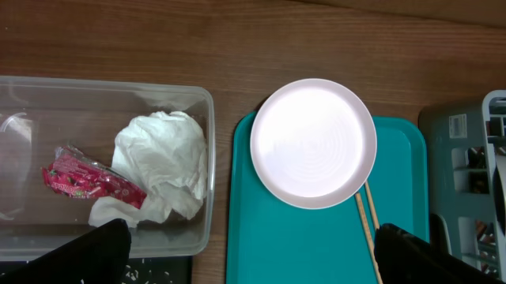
Counting only the direction the gripper points, the red wrapper is ahead of the jaw tips by 0.200 m.
Horizontally, the white bowl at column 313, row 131 is offset from the gripper to the right.
From the end effector fingertips to the white napkin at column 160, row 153 it is 0.280 m.
The side of the gripper that the red wrapper is on is the left.
